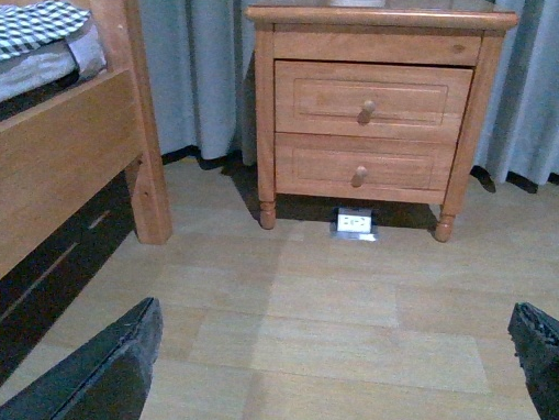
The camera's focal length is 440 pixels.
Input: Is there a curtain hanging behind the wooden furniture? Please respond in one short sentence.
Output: Yes, a curtain hangs behind the furniture.
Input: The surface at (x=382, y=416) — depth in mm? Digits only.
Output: 620
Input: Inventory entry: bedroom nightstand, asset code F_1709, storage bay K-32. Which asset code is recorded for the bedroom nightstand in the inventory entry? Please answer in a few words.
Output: Asset code F_1709
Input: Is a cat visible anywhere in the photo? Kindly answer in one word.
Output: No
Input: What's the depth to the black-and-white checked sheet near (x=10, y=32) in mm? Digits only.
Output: 600
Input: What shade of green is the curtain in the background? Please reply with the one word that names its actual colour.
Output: Blue
